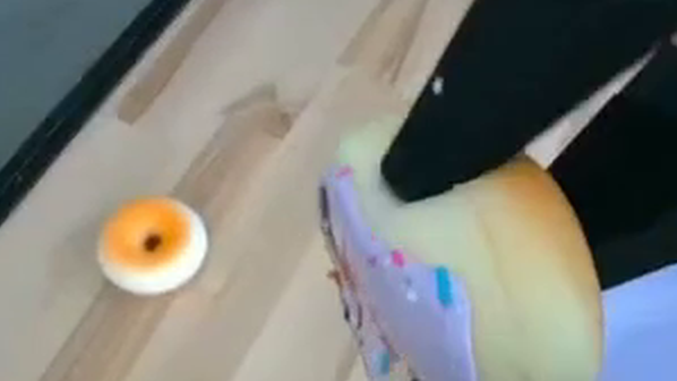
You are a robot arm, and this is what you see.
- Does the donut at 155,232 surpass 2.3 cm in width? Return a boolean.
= true
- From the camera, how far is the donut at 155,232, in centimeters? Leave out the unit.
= 33.9
